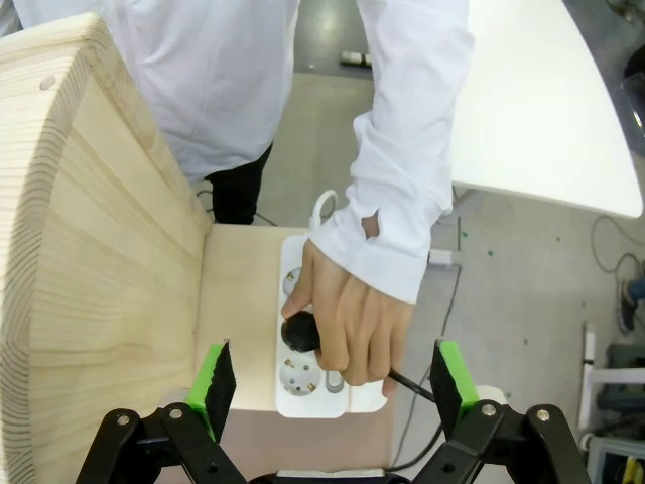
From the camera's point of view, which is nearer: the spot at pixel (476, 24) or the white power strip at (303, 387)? The white power strip at (303, 387)
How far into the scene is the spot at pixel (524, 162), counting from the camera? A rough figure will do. 538 mm
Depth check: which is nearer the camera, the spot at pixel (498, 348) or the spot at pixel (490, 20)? The spot at pixel (490, 20)
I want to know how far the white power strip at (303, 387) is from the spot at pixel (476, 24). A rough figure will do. 753 mm
